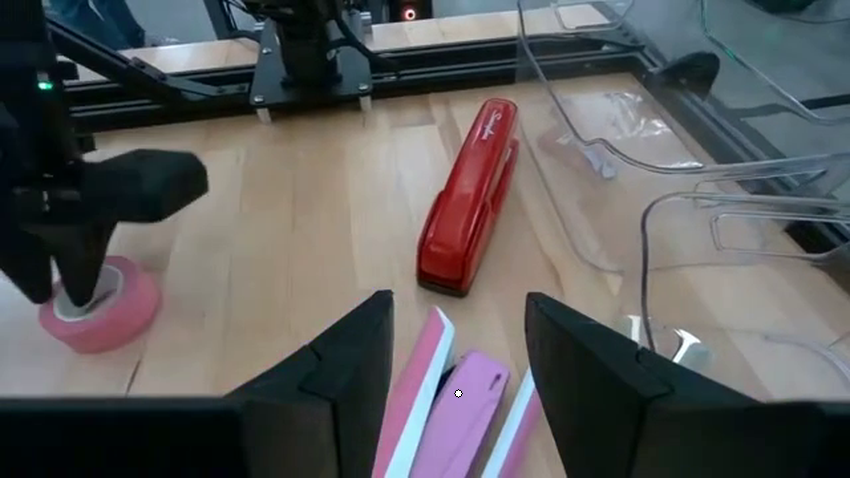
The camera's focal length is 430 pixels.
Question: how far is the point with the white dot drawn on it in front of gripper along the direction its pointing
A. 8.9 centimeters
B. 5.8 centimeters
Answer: A

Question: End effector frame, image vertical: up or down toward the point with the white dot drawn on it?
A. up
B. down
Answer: B

